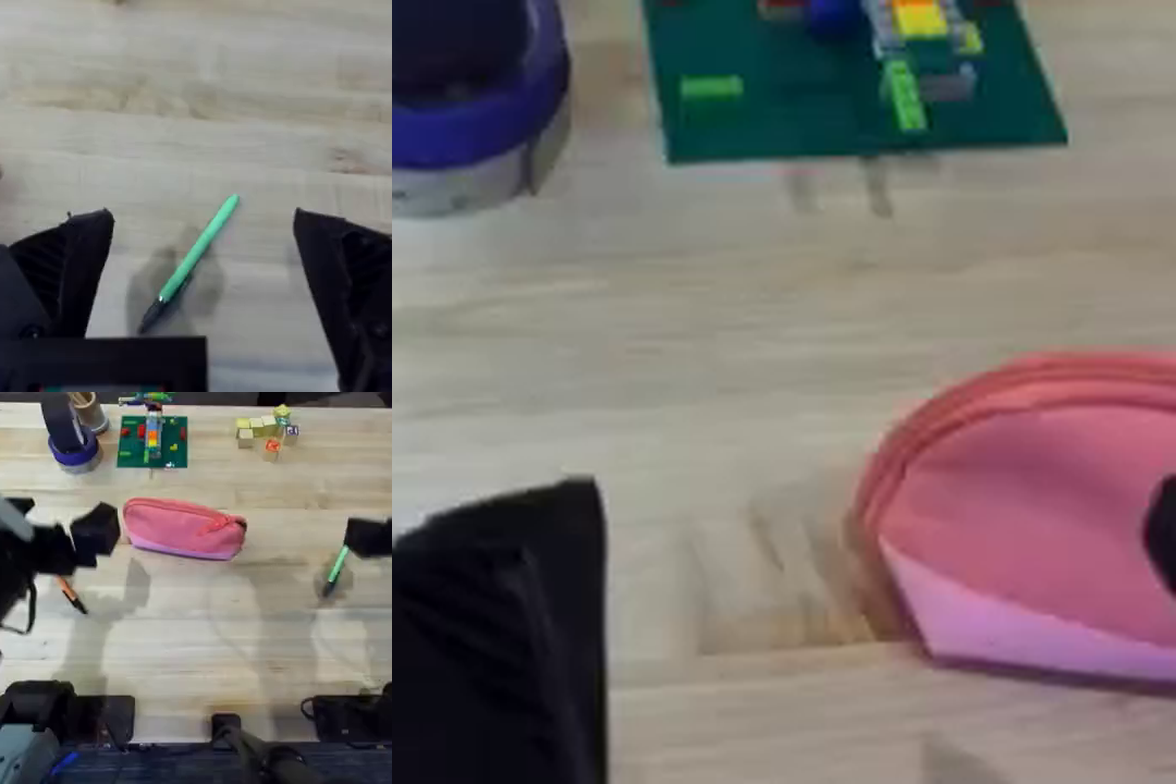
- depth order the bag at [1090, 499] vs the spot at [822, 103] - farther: the spot at [822, 103]
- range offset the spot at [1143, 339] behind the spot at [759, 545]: 0.068 metres
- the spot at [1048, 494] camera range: 0.362 metres
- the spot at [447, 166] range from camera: 0.430 metres
